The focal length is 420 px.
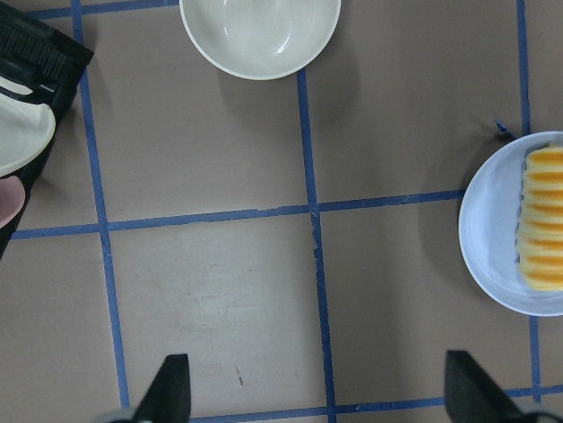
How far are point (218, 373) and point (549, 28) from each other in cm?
53.7

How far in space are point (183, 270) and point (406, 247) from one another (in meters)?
0.256

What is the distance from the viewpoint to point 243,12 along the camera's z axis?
0.444 m

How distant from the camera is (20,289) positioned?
1.581ft

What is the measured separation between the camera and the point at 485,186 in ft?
1.513

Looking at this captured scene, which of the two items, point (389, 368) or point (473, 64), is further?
point (389, 368)

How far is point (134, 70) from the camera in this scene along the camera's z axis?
0.460 metres

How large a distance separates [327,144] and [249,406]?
1.048 ft

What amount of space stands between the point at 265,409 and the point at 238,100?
1.183 ft

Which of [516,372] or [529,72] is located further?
[516,372]

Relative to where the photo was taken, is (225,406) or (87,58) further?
(225,406)

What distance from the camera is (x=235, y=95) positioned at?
1.516 ft

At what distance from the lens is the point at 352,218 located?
1.551 feet

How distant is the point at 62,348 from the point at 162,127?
28.4cm

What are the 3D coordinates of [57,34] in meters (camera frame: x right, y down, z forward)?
(-0.231, -0.182, 0.428)

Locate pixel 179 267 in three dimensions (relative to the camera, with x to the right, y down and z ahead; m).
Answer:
(-0.117, 0.065, 0.479)

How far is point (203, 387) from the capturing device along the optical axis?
1.614 feet

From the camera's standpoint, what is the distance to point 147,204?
1.553 feet

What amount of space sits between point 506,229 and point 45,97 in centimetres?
52.1

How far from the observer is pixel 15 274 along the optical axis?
48.0 centimetres

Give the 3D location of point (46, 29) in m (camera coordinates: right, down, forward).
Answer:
(-0.237, -0.184, 0.419)
